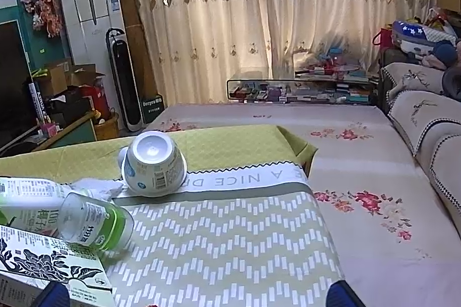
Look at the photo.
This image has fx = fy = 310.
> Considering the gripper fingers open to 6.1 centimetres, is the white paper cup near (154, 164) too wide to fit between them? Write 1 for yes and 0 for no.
1
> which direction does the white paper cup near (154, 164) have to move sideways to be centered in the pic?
right
